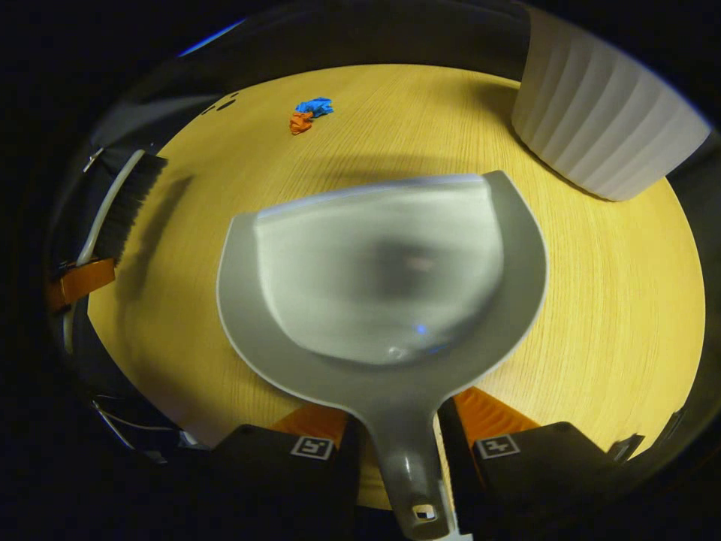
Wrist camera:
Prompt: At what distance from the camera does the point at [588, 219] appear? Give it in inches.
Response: 5.2 in.

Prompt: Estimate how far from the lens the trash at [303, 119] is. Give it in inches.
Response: 8.3 in.

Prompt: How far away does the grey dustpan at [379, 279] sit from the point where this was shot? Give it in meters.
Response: 0.147 m.

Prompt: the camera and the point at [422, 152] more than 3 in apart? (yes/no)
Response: Yes.

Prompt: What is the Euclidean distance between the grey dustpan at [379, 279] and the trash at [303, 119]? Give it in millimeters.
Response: 221 mm.

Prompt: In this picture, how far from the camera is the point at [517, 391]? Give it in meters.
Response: 0.108 m.

